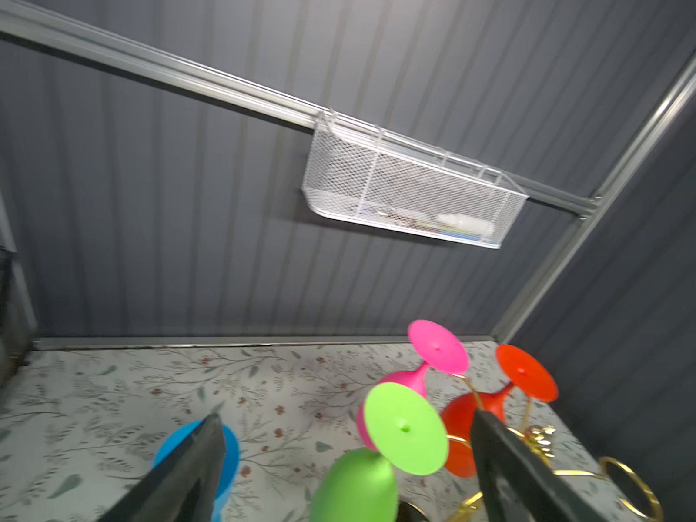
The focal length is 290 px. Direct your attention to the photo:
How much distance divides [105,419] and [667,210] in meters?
1.161

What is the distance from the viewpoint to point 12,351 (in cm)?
49.8

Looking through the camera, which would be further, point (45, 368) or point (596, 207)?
point (596, 207)

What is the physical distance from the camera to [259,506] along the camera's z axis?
0.424m

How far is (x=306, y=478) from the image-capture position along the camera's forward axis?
470 mm

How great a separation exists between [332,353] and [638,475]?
0.737 metres

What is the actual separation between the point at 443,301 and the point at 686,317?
494 millimetres

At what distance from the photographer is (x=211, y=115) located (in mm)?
432

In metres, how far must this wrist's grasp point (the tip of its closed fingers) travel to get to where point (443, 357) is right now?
0.267

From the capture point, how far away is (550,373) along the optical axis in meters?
0.852

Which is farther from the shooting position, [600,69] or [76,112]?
[600,69]

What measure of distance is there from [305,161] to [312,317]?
0.357 m

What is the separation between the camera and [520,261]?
839mm

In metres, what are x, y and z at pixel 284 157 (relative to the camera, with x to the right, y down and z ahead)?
(-0.107, -0.163, 0.495)

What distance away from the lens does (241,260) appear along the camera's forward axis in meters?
0.576

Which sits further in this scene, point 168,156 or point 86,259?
point 86,259

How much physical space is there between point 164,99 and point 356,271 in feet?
1.483

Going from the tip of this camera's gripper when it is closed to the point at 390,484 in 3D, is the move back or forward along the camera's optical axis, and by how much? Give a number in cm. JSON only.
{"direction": "forward", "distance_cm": 17.5}

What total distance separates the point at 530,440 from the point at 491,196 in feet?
1.190

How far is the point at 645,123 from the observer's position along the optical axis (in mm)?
686

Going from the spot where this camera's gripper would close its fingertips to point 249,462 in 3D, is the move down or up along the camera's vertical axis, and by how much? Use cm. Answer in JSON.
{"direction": "down", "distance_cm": 24.8}

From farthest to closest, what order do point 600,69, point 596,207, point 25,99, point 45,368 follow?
1. point 596,207
2. point 600,69
3. point 45,368
4. point 25,99

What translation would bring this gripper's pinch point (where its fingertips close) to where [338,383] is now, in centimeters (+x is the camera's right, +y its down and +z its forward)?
(-1.9, 19.6, 54.0)

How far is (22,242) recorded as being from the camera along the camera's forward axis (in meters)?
0.448

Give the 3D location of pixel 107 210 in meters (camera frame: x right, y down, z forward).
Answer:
(-0.378, -0.074, 0.459)

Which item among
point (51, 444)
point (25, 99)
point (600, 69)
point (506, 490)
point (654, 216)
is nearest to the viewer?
point (506, 490)

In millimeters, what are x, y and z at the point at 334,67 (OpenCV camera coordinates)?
(-21, -275, 444)
